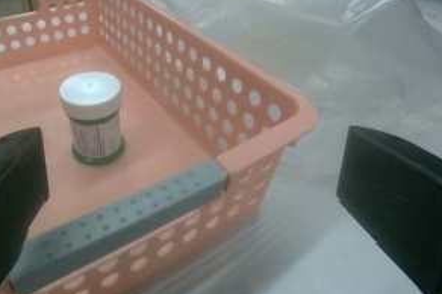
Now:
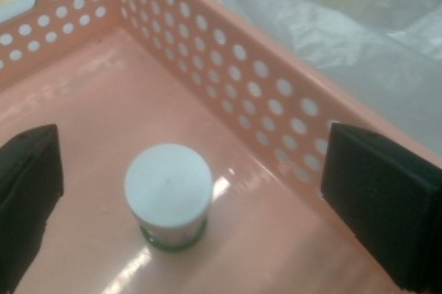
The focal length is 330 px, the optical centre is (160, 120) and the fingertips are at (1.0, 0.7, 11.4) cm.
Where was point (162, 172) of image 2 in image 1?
[87, 81]
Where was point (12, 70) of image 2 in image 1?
[10, 55]
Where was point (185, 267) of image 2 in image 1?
[98, 174]
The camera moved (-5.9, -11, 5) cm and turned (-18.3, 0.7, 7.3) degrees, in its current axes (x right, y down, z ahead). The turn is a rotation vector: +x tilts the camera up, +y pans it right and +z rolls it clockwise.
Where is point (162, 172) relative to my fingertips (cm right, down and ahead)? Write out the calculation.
Match in image 1: (87, 81)
Lens distortion: small
Corrected for the turn = (87, 81) rotated by (18.3, -0.7, -7.3) degrees = (64, -23)
Parallax in y = -23 - 172 = -195 px
Pixels from centre = -23 - 120 = -143 px
Depth = (focal length × move down - pixels from centre × move ahead) / parallax = (330 × (-11) - (-143) × 5) / (-195) = (-3630 - (-715)) / (-195) = -2915 / (-195) = 14.9 cm
Right of the camera = (x - centre x) × depth / focal length = (162 - 160) × 14.9 / 330 = 0.1 cm
Down from the camera = (y - centre y) × depth / focal length = (172 - 120) × 14.9 / 330 = 2.3 cm
From the fingertips = (right, down, depth) - fingertips = (0.1, 2.3, 14.9) - (1.0, 0.7, 11.4) = (-0.9, 1.6, 3.5) cm
Between the fingers? no
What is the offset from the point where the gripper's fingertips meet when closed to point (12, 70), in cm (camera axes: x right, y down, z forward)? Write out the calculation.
Match in image 1: (10, 55)
Lens distortion: small
Corrected for the turn = (10, 55) rotated by (18.3, -0.7, -7.3) degrees = (-28, -43)
Parallax in y = -43 - 70 = -113 px
Pixels from centre = -43 - 120 = -163 px
Depth = (focal length × move down - pixels from centre × move ahead) / parallax = (330 × (-11) - (-163) × 5) / (-113) = (-3630 - (-815)) / (-113) = -2815 / (-113) = 24.9 cm
Right of the camera = (x - centre x) × depth / focal length = (12 - 160) × 24.9 / 330 = -11.2 cm
Down from the camera = (y - centre y) × depth / focal length = (70 - 120) × 24.9 / 330 = -3.8 cm
From the fingertips = (right, down, depth) - fingertips = (-11.2, -3.8, 24.9) - (1.0, 0.7, 11.4) = (-12.2, -4.5, 13.5) cm
Between the fingers? no
